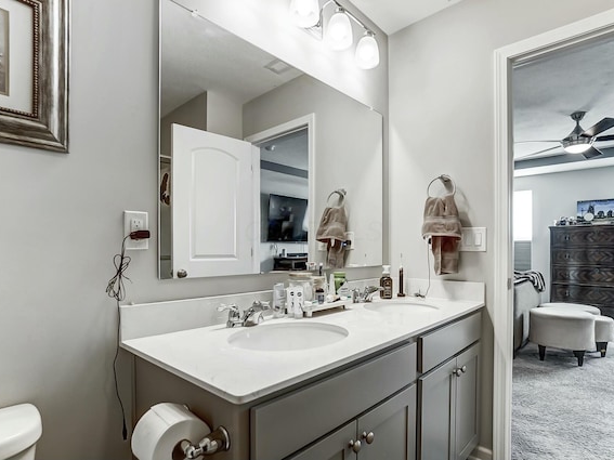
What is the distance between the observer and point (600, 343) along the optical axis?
12.1 ft

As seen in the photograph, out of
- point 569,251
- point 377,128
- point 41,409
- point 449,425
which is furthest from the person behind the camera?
point 569,251

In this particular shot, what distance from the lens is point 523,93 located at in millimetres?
3414

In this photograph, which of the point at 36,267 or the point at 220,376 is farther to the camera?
the point at 36,267

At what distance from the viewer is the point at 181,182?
1350 mm

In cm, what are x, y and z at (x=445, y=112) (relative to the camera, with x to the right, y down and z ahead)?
(78, -67, 212)

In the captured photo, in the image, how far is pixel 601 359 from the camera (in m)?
3.63

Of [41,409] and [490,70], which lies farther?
[490,70]

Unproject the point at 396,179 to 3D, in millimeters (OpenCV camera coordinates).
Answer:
(562, -318, 2347)

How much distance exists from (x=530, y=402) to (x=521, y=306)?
1.18 metres

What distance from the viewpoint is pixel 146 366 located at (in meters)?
1.15

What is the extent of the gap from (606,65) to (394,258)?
2.29m

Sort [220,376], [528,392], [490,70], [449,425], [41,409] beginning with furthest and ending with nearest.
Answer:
[528,392] > [490,70] > [449,425] > [41,409] > [220,376]

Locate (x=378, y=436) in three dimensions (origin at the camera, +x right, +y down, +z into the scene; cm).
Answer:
(22, 64, 117)

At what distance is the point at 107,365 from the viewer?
117 cm

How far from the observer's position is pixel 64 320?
1.09m

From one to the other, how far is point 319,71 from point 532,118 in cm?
317

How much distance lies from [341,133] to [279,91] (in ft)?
1.64

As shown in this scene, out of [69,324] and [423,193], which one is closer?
[69,324]

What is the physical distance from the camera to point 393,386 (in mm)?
1245

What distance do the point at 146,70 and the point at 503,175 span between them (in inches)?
65.6

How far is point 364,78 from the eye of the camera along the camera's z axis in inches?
87.8

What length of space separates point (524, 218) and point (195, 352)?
6.41 meters
